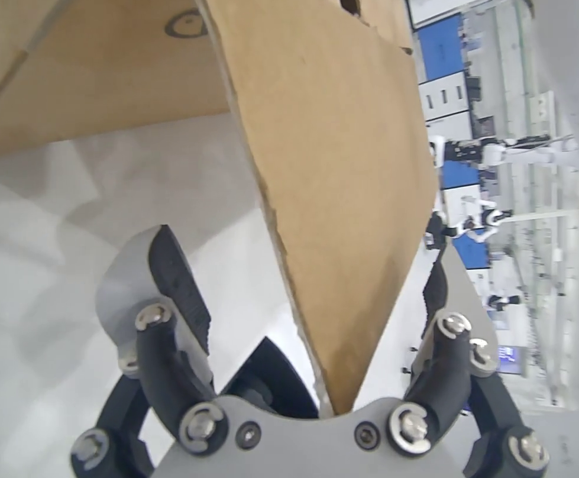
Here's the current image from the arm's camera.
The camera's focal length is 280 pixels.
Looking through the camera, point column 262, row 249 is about 12.0 in away.
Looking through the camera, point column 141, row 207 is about 7.9 in away.
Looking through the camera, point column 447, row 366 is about 2.8 in away.
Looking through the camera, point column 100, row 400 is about 6.7 in away.
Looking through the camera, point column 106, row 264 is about 7.0 in away.
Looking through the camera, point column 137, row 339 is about 3.0 in away.
